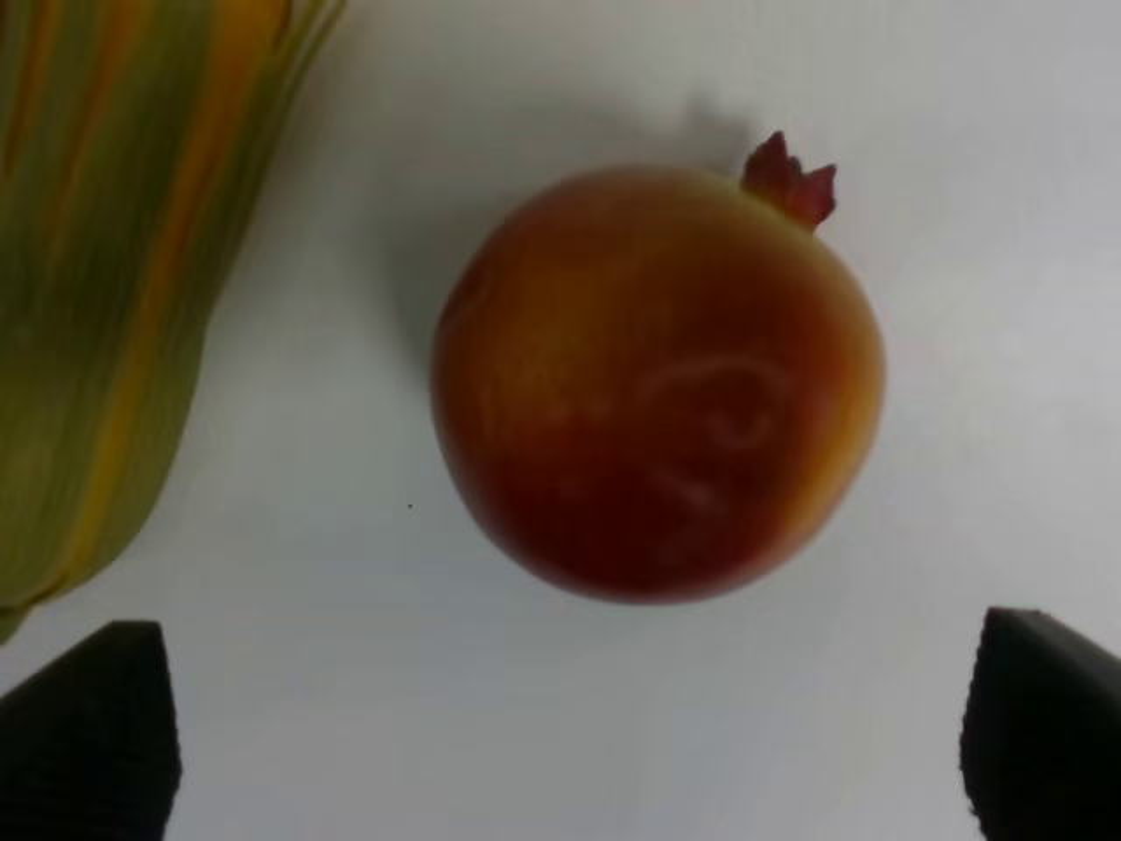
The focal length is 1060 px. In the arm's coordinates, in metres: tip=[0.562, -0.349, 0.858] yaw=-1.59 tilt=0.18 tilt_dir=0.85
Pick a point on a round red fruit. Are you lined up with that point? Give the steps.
Round red fruit: pixel (657, 381)
Spot straight below the gripper: (611, 540)
Gap right in the picture ≈ 0.007 m
Gap up in the picture ≈ 0.025 m
Picture right, in the arm's axes = (cos(yaw), sin(yaw)) = (cos(-1.59), sin(-1.59)) = (-0.019, -1.000)
Picture up, in the arm's axes = (-sin(yaw), cos(yaw)) = (1.000, -0.019)
Move = gap right · picture right + gap up · picture up = 0.007 · (-0.019, -1.000) + 0.025 · (1.000, -0.019) = (0.025, -0.007) m
Goal = tip + move = (0.562, -0.349) + (0.025, -0.007) = (0.587, -0.356) m
Length of the move = √(0.025² + (-0.007)²) = 0.026 m
Lined up (within 0.02 m)? 0.026 ≥ 0.02, so no
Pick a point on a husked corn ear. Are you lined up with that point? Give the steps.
Husked corn ear: pixel (121, 265)
Spot straight below the gripper: (611, 540)
Gap right in the picture ≈ -0.092 m
Gap up in the picture ≈ 0.034 m
Picture right, in the arm's axes = (cos(yaw), sin(yaw)) = (cos(-1.59), sin(-1.59)) = (-0.019, -1.000)
Picture up, in the arm's axes = (-sin(yaw), cos(yaw)) = (1.000, -0.019)
Move = gap right · picture right + gap up · picture up = -0.092 · (-0.019, -1.000) + 0.034 · (1.000, -0.019) = (0.036, 0.091) m
Goal = tip + move = (0.562, -0.349) + (0.036, 0.091) = (0.598, -0.258) m
Length of the move = √(0.036² + 0.091²) = 0.098 m
Lined up (within 0.02 m)? 0.098 ≥ 0.02, so no
